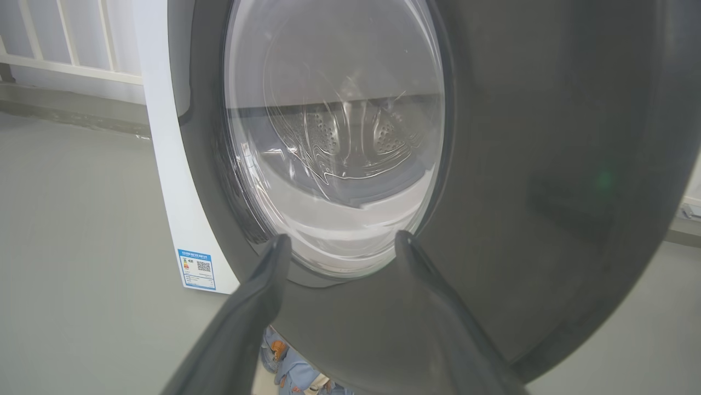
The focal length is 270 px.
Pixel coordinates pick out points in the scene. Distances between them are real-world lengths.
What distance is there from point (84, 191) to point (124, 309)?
53.8cm

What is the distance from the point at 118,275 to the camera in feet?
1.97

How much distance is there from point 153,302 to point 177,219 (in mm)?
222

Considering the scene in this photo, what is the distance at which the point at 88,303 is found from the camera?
0.53m

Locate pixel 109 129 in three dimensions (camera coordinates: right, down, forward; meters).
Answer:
(-1.090, -0.377, 1.162)

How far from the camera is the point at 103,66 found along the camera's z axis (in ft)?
3.69

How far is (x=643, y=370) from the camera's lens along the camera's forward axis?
654 mm

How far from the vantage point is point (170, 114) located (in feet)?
1.25

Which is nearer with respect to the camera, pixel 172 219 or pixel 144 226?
pixel 172 219

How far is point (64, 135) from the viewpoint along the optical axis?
1.08 meters

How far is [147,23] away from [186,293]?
1.694 ft

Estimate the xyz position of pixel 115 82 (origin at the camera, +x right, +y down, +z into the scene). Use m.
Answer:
(-1.045, -0.579, 1.133)

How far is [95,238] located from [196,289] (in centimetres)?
33.6

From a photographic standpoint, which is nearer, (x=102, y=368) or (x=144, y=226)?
(x=102, y=368)

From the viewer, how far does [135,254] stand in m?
0.66

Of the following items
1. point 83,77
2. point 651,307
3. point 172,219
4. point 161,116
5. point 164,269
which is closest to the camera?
point 161,116

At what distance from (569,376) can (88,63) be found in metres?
2.05

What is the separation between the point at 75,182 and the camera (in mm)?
842

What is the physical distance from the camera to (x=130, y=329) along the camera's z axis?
0.51 meters

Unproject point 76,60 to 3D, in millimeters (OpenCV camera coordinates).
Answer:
(-1220, -678, 1110)

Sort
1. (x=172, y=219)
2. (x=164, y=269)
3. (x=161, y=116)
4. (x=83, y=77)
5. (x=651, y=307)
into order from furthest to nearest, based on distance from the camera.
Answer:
1. (x=83, y=77)
2. (x=651, y=307)
3. (x=164, y=269)
4. (x=172, y=219)
5. (x=161, y=116)

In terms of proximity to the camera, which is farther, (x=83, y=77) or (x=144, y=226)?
(x=83, y=77)

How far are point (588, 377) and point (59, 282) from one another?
4.052 ft
